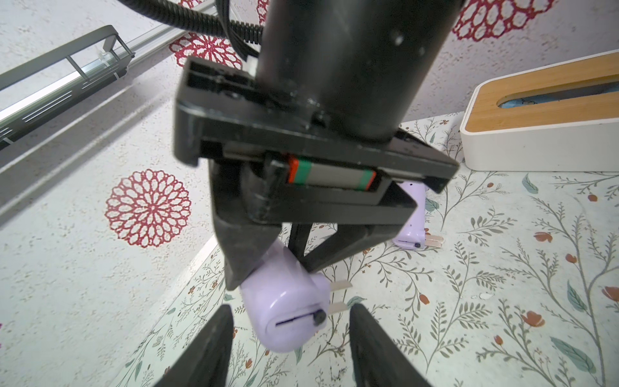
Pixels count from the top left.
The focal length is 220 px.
Lateral shift needed to align the end effector with the plug @ (339, 307) (meters)?
Answer: 0.057 meters right
Q: in the gripper's own frame, how should the end effector translate to align with the flashlight @ (284, 291) (meters)?
Answer: 0.005 meters left; 0.011 meters up
Along the line the hand is pointing, how far ahead of the fingertips does the plug @ (339, 307) lie (meters)?
Answer: 0.123 meters
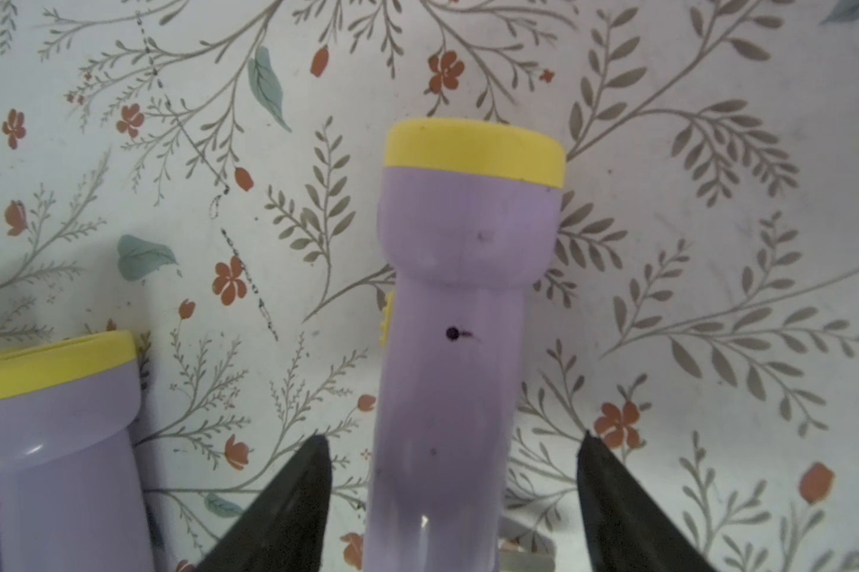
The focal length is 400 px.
Lateral shift needed to align the end effector with the yellow cap @ (473, 151) (meters)?
Answer: 0.003 meters right
Along the line the hand is pointing, how far ahead of the fingertips does the yellow cap @ (473, 151) lie (meters)?
Answer: 0.020 meters
